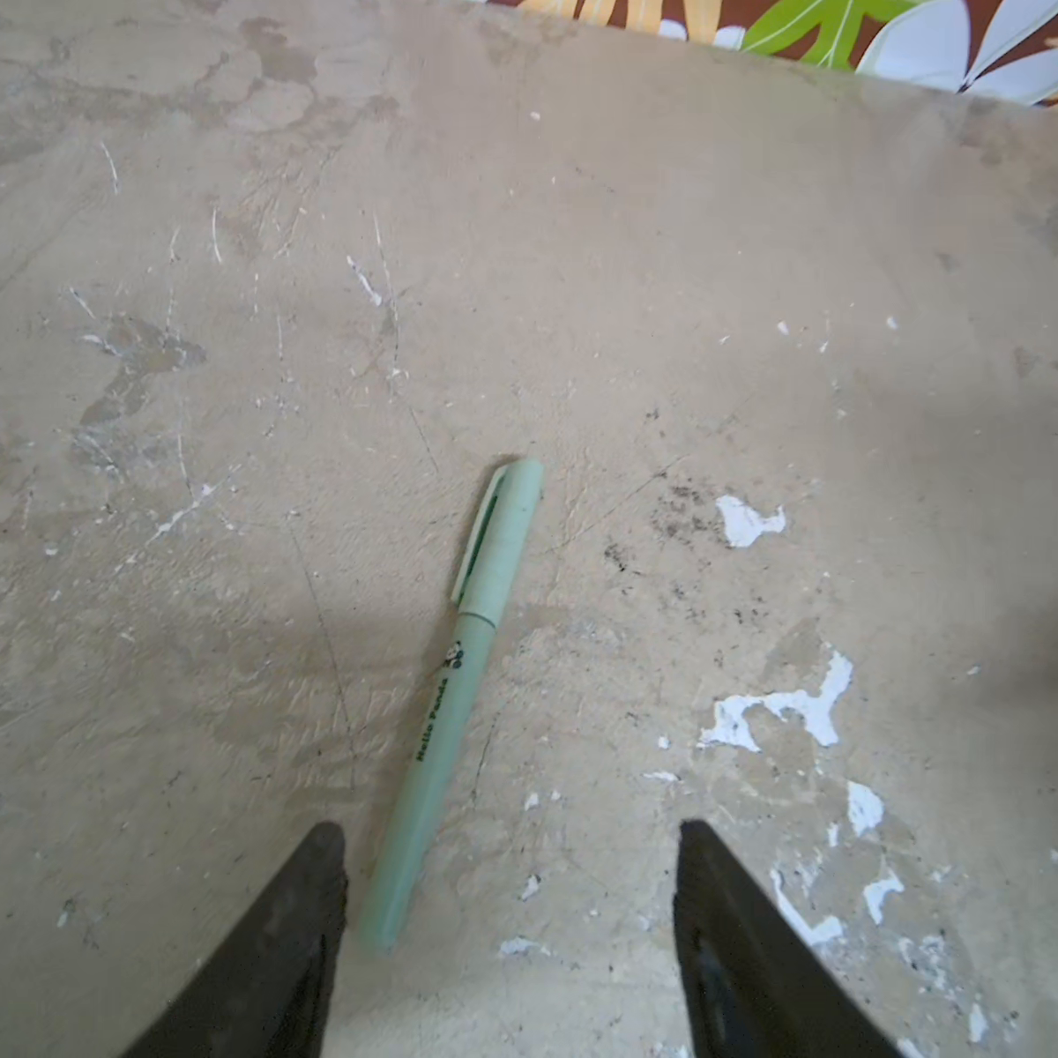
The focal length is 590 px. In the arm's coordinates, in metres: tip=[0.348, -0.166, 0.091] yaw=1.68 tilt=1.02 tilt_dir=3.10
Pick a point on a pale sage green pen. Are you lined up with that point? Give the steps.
Pale sage green pen: pixel (512, 490)
Going straight down, the gripper lands at: (438, 880)
Offset right in the image ≈ 0.017 m
Offset up in the image ≈ 0.106 m
Image right, in the arm's axes = (cos(yaw), sin(yaw)) = (cos(1.68), sin(1.68)) = (-0.109, 0.994)
Image up, in the arm's axes = (-sin(yaw), cos(yaw)) = (-0.994, -0.109)
Move = offset right · image right + offset up · image up = 0.017 · (-0.109, 0.994) + 0.106 · (-0.994, -0.109) = (-0.107, 0.005) m
Target = tip + move = (0.348, -0.166) + (-0.107, 0.005) = (0.241, -0.161) m
Length of the move = √((-0.107)² + 0.005²) = 0.107 m
Lined up (within 0.02 m)? 0.107 ≥ 0.02, so no
